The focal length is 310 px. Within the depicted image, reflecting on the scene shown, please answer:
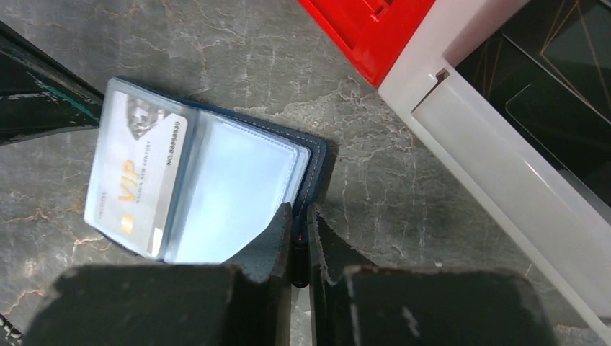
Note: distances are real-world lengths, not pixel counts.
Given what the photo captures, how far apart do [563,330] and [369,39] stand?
0.141m

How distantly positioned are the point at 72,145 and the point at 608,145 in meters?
0.296

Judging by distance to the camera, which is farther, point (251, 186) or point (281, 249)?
point (251, 186)

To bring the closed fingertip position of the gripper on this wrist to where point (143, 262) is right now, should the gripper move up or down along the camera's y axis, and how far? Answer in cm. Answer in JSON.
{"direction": "down", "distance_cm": 4.2}

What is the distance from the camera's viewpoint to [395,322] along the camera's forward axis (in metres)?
0.030

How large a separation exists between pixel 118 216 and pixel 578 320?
0.763ft

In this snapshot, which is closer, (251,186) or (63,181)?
(251,186)

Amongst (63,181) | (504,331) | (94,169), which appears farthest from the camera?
(63,181)

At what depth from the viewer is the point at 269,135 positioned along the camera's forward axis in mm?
159

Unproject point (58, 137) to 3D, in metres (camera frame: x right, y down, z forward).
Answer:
(-0.182, -0.027, 0.229)

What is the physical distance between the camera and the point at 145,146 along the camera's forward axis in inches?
6.74

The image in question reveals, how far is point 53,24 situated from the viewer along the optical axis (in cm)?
22.2

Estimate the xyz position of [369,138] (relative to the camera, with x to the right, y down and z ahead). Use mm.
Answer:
(32, -17, 150)

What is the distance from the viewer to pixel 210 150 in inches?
6.67

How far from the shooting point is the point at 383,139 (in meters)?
0.147

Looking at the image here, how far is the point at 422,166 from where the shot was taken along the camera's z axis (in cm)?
14.2

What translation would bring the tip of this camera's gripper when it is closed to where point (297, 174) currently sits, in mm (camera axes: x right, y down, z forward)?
(-2, -16, 5)

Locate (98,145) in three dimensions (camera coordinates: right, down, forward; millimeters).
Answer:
(-122, -17, 183)

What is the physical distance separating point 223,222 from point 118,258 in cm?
10.0

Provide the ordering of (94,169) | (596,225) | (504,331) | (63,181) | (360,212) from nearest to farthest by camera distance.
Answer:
(504,331), (596,225), (360,212), (94,169), (63,181)

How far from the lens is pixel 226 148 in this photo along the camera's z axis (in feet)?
0.547

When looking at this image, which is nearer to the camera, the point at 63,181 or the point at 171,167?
the point at 171,167

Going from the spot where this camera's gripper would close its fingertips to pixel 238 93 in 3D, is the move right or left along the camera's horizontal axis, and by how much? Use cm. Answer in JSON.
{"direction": "left", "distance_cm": 3.5}

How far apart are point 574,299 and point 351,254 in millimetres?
78

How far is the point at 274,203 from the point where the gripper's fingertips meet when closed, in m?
0.017

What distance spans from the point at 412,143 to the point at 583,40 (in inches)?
2.63

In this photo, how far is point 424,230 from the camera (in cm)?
14.4
